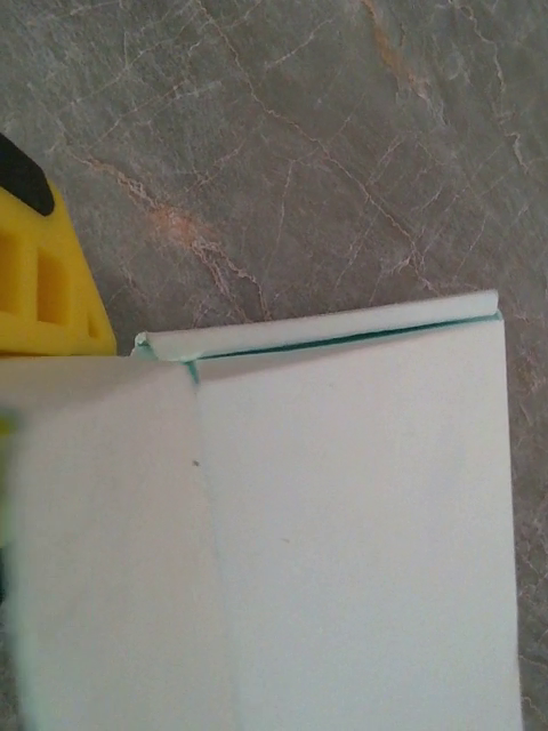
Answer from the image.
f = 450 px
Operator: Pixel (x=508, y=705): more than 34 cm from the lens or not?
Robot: no
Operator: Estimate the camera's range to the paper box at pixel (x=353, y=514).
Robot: 10.5 cm
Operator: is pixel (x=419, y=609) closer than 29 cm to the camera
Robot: yes
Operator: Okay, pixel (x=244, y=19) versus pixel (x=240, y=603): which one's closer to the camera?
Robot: pixel (x=240, y=603)
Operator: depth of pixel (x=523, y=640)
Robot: 20.1 cm
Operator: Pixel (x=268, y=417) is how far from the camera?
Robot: 8.9 cm
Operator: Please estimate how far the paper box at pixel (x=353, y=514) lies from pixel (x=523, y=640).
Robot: 16.2 cm
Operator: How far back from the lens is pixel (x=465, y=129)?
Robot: 17.1 cm
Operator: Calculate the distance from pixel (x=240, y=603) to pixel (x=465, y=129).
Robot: 17.8 cm
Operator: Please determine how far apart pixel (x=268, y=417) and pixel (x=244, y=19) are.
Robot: 12.9 cm
